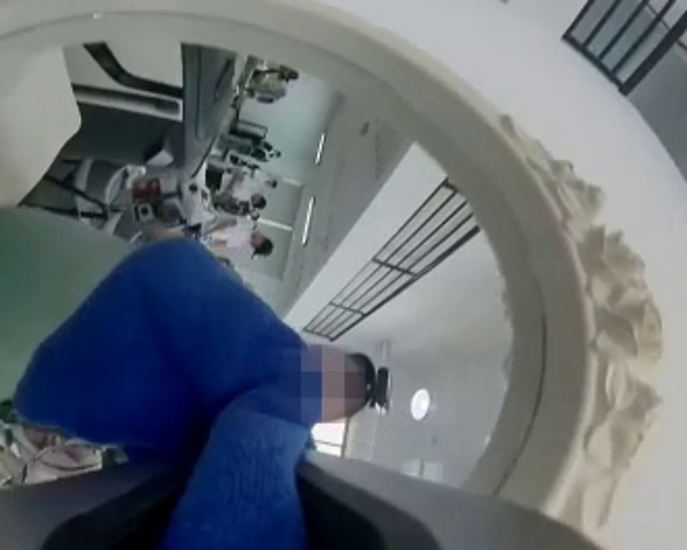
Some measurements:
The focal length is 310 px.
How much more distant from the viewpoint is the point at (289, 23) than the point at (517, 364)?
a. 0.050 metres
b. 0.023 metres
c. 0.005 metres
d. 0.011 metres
a

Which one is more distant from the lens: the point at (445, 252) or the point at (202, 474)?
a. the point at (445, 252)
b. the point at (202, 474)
a

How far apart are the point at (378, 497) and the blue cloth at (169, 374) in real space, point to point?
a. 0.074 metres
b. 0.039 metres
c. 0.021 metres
a

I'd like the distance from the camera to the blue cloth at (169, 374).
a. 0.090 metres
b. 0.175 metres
a

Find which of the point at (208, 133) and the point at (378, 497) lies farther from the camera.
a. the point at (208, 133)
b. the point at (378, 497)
a

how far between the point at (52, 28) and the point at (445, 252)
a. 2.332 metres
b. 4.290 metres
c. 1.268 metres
b

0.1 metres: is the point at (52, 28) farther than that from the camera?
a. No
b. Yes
b

